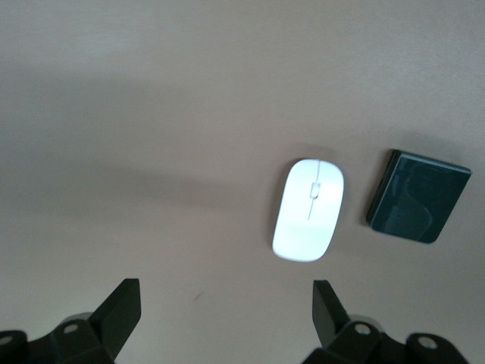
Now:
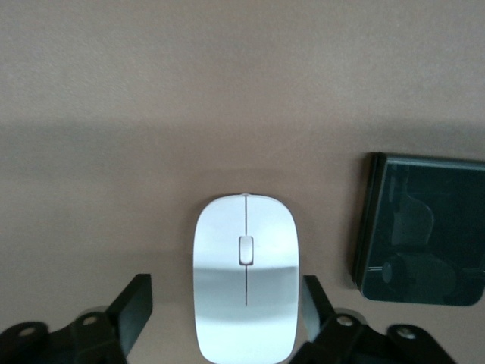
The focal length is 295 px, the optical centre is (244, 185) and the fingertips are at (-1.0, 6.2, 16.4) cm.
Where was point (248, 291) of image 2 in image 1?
[311, 211]
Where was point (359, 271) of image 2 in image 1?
[371, 215]
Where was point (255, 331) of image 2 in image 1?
[309, 235]
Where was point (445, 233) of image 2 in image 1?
[423, 200]
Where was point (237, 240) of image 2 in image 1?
[311, 184]
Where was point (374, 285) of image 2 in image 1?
[378, 224]
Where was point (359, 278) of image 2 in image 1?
[370, 219]
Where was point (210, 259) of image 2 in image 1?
[293, 191]
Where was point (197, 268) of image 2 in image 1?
[285, 194]
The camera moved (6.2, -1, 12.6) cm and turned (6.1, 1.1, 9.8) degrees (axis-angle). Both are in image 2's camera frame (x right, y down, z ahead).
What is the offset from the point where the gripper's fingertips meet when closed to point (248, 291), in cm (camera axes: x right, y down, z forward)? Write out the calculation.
In image 1: (311, 211)
Lens distortion: small
With the camera's turn undone = (311, 211) rotated by (-6.1, -1.1, -9.8) degrees = (312, 231)
Disparity in x = 312 - 248 = 64 px
Pixels from centre = 312 - 244 = 68 px
Depth = (focal length * move right - pixels from centre * move ahead) / disparity = (295 * 6.2 - 68 * 12.6) / 64 = (1829 - 856.8) / 64 = 972.2 / 64 = 15.2 cm
Right of the camera = (x - centre x) * depth / focal length = (248 - 244) * 15.2 / 295 = 0.2 cm
Down from the camera = (y - centre y) * depth / focal length = (291 - 185) * 15.2 / 295 = 5.5 cm
Offset = (right, down, depth) - fingertips = (0.2, 5.5, 15.2) - (-1.0, 6.2, 16.4) = (1.2, -0.7, -1.2) cm
Is that point where the fingertips would close? yes
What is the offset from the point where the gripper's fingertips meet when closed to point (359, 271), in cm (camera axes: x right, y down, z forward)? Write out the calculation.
In image 1: (371, 215)
Lens distortion: small
With the camera's turn undone = (371, 215) rotated by (-6.1, -1.1, -9.8) degrees = (372, 225)
Disparity in y = 225 - 271 = -46 px
Pixels from centre = 225 - 185 = 40 px
Depth = (focal length * move down - pixels from centre * move ahead) / disparity = (295 * (-1) - 40 * 12.6) / (-46) = (-295 - 504) / (-46) = -799 / (-46) = 17.4 cm
Right of the camera = (x - centre x) * depth / focal length = (359 - 244) * 17.4 / 295 = 6.8 cm
Down from the camera = (y - centre y) * depth / focal length = (271 - 185) * 17.4 / 295 = 5.1 cm
Offset = (right, down, depth) - fingertips = (6.8, 5.1, 17.4) - (-1.0, 6.2, 16.4) = (7.8, -1.1, 1.0) cm
Is that point where the fingertips would close? no
